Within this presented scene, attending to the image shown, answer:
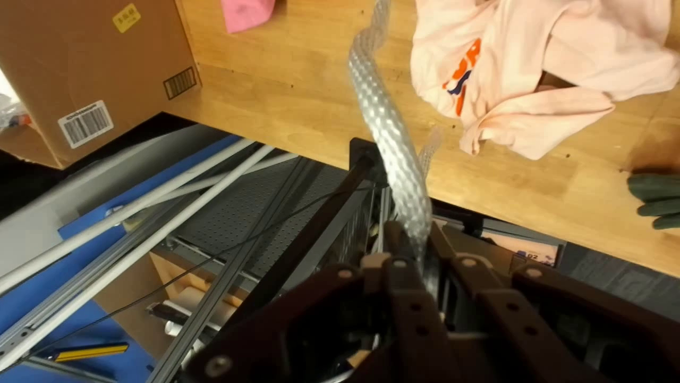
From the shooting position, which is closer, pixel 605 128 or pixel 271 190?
pixel 605 128

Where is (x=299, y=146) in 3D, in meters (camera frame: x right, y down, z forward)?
(-0.085, -0.094, 0.783)

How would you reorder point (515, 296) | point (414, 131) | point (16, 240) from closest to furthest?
point (515, 296), point (414, 131), point (16, 240)

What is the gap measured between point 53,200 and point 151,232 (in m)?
0.297

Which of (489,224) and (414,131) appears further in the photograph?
(489,224)

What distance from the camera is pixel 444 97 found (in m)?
0.540

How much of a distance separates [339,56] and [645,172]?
452 mm

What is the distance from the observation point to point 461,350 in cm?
9.1

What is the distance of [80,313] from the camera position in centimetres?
124.1

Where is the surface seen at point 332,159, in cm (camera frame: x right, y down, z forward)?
(-1.7, -6.7, 75.9)

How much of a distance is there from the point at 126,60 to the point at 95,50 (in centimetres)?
5.3

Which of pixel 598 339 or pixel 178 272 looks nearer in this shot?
pixel 598 339

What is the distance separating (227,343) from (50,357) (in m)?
1.540

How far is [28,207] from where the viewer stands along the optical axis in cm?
105.5

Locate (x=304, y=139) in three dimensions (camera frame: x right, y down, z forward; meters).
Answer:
(-0.073, -0.106, 0.763)

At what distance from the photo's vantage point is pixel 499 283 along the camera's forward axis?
116mm

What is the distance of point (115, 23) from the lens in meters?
0.616

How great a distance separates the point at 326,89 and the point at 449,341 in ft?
2.025

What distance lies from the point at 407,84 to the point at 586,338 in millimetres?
524

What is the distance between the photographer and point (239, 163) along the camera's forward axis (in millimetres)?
1440

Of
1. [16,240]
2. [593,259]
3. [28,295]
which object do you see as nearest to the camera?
[16,240]

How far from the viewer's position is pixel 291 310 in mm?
102

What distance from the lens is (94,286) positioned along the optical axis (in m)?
1.120
